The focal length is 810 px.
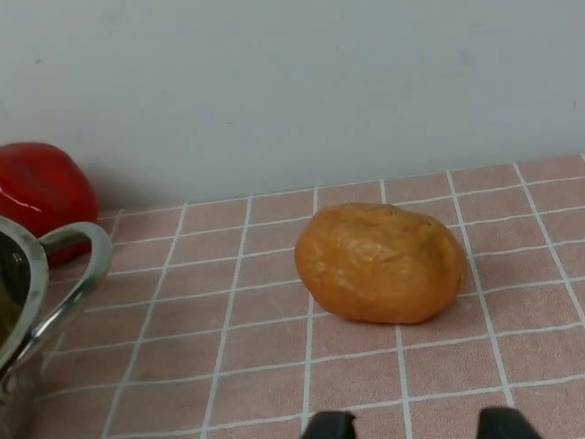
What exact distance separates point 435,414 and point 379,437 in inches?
1.10

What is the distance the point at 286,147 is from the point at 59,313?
271 mm

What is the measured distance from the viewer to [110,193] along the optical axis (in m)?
0.625

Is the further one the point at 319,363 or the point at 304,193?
the point at 304,193

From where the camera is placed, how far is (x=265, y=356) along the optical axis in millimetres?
421

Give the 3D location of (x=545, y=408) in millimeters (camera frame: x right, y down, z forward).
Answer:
(110, 83, 344)

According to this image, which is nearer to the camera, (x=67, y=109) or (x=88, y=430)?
(x=88, y=430)

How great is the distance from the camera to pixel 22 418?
0.371 metres

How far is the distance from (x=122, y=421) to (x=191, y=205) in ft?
0.760

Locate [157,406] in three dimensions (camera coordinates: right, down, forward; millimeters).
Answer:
(-65, 91, 402)

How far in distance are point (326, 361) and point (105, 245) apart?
12.1cm

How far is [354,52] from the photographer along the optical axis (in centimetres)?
54.8

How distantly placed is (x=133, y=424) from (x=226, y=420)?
0.046 meters

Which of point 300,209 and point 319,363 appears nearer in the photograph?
point 319,363

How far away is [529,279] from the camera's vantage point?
0.435 m

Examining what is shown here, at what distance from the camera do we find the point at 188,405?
1.308 ft

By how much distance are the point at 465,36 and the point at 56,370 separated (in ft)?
1.063

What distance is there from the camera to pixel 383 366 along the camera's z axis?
0.394 metres

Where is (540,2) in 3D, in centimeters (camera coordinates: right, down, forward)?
(16.0, -14.0, 51.8)

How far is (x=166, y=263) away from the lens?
1.742ft

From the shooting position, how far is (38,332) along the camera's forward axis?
34.5 cm
